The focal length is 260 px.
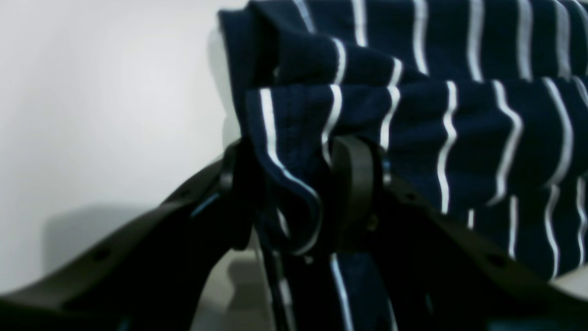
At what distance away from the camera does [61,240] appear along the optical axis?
12.1cm

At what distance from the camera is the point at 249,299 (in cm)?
14.3

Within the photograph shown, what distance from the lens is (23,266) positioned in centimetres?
12.1

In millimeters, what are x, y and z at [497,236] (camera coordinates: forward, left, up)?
(149, -120, -42)

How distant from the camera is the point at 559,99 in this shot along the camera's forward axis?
151 mm

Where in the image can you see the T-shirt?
[425,113]

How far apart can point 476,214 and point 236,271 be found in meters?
0.137

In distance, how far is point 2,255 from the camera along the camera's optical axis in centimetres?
11.8

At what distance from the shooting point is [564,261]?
0.155m

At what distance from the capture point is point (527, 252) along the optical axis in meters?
0.152

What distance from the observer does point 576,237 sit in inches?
6.17

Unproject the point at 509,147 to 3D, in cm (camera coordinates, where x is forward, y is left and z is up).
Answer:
(14.2, -12.1, 1.0)

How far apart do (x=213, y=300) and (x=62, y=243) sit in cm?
7.4
